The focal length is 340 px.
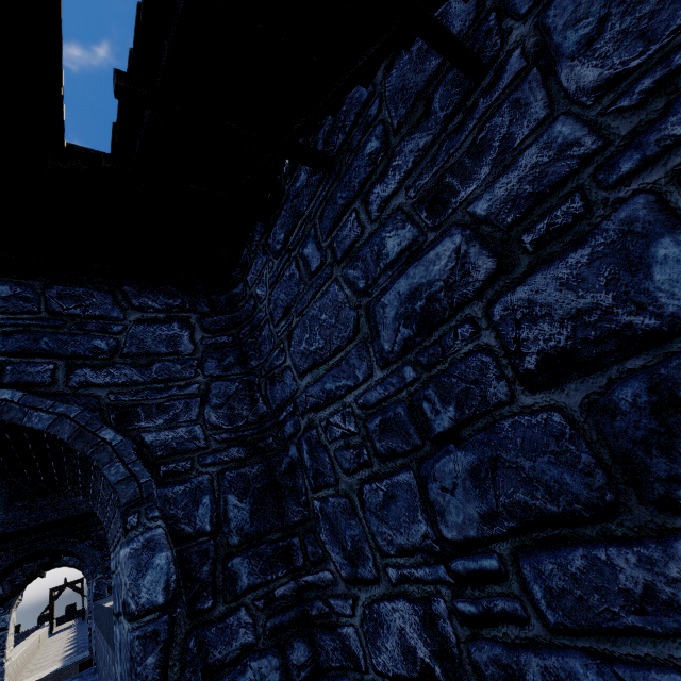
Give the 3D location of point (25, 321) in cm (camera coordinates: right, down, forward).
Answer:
(-338, -20, 364)

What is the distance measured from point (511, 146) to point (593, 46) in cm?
49

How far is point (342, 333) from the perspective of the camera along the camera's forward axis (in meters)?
3.15

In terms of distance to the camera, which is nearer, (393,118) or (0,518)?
(393,118)

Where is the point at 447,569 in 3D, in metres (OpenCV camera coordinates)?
(0.72, 1.54, 2.28)

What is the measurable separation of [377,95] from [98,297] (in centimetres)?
387

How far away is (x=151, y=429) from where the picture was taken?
3754 mm

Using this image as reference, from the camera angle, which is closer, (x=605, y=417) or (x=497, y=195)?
(x=605, y=417)

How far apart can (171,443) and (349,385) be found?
7.25 ft

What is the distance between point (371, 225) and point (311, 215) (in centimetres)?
98

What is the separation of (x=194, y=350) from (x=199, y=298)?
0.89 meters

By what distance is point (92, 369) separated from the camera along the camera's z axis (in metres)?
3.75

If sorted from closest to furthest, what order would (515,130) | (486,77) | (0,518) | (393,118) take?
(515,130) → (486,77) → (393,118) → (0,518)

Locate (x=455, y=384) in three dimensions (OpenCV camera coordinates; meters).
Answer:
(0.75, 0.29, 2.21)

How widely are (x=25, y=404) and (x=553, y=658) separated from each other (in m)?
4.45

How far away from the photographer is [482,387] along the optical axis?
2070 mm

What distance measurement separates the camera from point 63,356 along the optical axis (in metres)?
3.66

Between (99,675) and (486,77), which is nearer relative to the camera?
(486,77)

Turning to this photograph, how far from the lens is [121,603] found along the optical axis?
3.36m

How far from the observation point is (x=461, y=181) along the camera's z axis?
7.11 feet

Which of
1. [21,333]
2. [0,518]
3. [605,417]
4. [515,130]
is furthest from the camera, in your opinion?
[0,518]

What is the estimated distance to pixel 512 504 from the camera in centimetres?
194

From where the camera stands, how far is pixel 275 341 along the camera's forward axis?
4211mm
